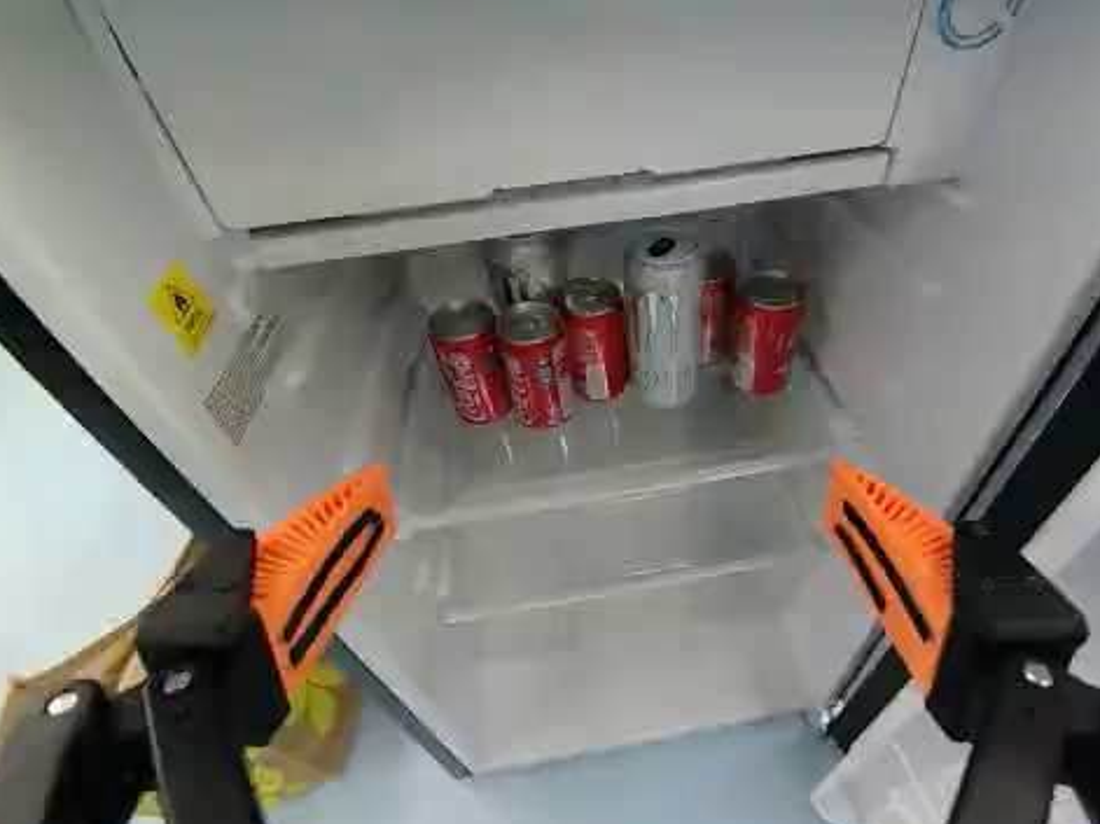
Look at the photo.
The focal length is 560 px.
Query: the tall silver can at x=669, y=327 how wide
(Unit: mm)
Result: 55
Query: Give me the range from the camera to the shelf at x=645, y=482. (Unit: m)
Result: 0.460
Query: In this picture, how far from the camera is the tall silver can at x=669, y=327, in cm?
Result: 43.7
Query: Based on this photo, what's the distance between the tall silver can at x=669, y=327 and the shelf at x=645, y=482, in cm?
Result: 12.9
